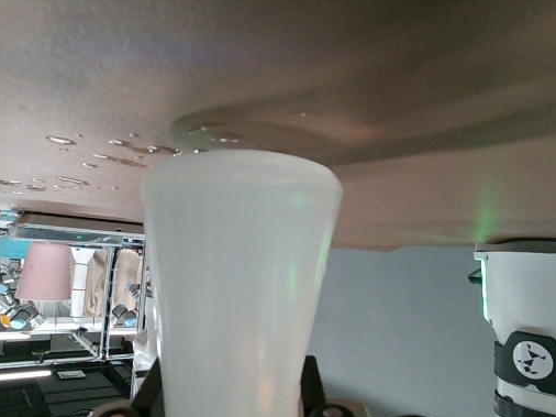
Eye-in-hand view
Q: Where along the depth axis is the bottle at column 238, row 307, counting from the camera?
A: 0.587m
B: 0.124m
C: 0.349m
D: 0.208m
A: B: 0.124m
Q: As seen in the photo, which lies farther from the camera: the spot at pixel column 31, row 147 or the spot at pixel column 466, row 328?
A: the spot at pixel column 466, row 328
B: the spot at pixel column 31, row 147
A: A: the spot at pixel column 466, row 328
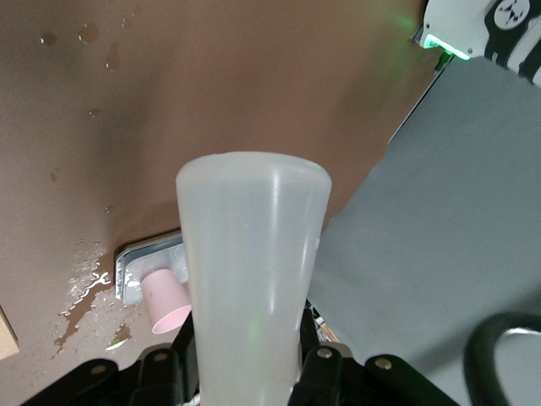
Q: Where along the depth axis is the cup at column 166, row 301, counting from the camera?
A: 0.108m
B: 0.499m
C: 0.232m
A: B: 0.499m
Q: As seen in the photo, which lies farther from the camera: the whitish bottle at column 254, row 271 or the spot at pixel column 461, row 53?
A: the whitish bottle at column 254, row 271
B: the spot at pixel column 461, row 53
A: B: the spot at pixel column 461, row 53
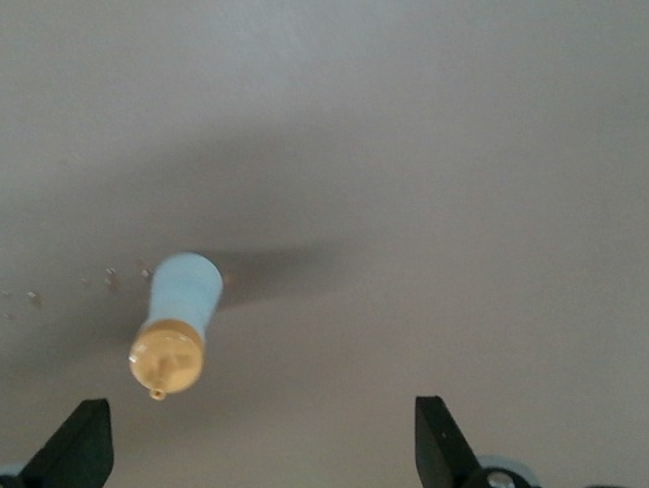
Q: Where along the depth axis is the sauce bottle at column 179, row 327, counting from the camera?
A: 0.395m
B: 0.714m
A: A: 0.395m
